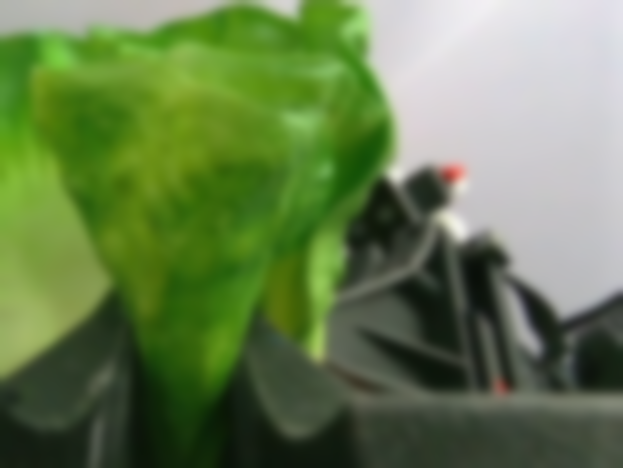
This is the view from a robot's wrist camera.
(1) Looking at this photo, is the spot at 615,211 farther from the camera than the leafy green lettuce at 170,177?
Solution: Yes
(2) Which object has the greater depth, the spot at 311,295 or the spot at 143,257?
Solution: spot at 311,295
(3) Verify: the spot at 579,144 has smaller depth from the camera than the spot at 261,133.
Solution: No
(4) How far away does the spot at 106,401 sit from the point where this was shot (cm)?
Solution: 7.6
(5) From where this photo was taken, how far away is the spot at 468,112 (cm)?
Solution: 81.9
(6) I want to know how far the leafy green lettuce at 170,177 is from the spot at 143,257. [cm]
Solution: 1.4
